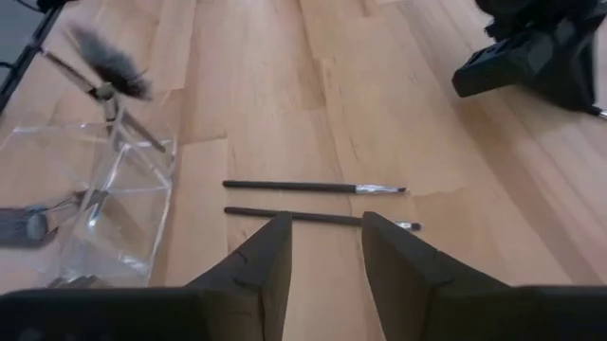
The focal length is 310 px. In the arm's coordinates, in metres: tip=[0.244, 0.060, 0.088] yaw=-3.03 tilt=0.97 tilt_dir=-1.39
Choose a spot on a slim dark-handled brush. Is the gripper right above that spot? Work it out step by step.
Slim dark-handled brush: pixel (346, 221)
Going straight down, the gripper lands at: (333, 296)
Offset right in the image ≈ 0.013 m
Offset up in the image ≈ 0.051 m
Image right, in the arm's axes = (cos(yaw), sin(yaw)) = (cos(-3.03), sin(-3.03)) = (-0.994, -0.111)
Image up, in the arm's axes = (-sin(yaw), cos(yaw)) = (0.111, -0.994)
Move = offset right * image right + offset up * image up = 0.013 * (-0.994, -0.111) + 0.051 * (0.111, -0.994) = (-0.007, -0.052) m
New position = tip + move = (0.244, 0.060) + (-0.007, -0.052) = (0.237, 0.008) m
Distance to move = sqrt((-0.007)^2 + (-0.052)^2) = 0.052 m
Lined up (within 0.02 m)? 0.052 >= 0.02, so no
